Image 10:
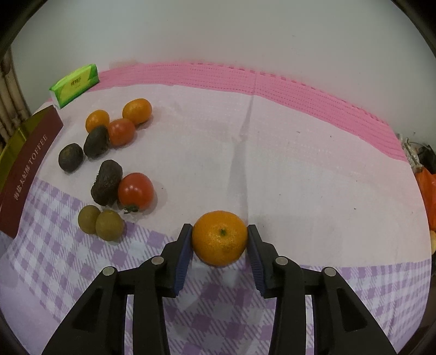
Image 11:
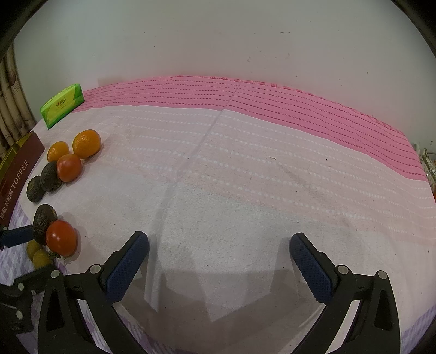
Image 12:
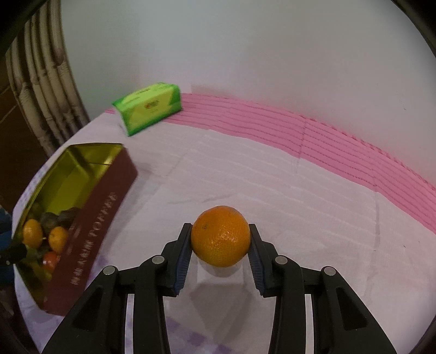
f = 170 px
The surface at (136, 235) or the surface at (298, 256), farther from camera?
I think the surface at (136, 235).
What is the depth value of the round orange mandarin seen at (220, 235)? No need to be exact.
Somewhere near 9 centimetres.
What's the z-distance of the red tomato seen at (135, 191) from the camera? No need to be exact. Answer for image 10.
About 11 centimetres from the camera.
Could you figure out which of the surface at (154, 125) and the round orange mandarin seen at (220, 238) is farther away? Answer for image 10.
Looks like the surface at (154, 125).
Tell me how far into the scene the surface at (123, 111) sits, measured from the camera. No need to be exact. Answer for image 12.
Roughly 25 centimetres.
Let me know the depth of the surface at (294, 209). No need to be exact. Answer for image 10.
14 centimetres from the camera.
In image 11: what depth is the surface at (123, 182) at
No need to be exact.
That's 14 centimetres.
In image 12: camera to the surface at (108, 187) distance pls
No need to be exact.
It's about 16 centimetres away.
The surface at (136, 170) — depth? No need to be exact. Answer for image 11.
Around 15 centimetres.
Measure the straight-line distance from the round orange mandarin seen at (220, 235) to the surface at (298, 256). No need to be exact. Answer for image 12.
Around 10 centimetres, point to point.
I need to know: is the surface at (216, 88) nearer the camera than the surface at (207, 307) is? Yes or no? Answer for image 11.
no
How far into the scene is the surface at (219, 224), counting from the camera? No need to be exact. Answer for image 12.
Depth: 10 centimetres.
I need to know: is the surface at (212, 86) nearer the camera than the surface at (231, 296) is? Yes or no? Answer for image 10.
no
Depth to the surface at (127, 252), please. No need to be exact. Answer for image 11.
8 centimetres.
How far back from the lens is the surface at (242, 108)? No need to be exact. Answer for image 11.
I'd estimate 22 centimetres.
